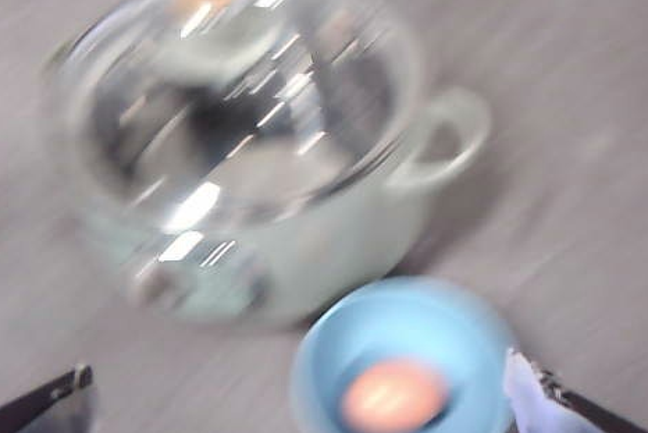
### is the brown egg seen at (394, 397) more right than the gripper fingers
yep

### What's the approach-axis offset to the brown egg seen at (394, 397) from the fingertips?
around 197 mm

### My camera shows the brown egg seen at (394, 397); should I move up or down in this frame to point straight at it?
down

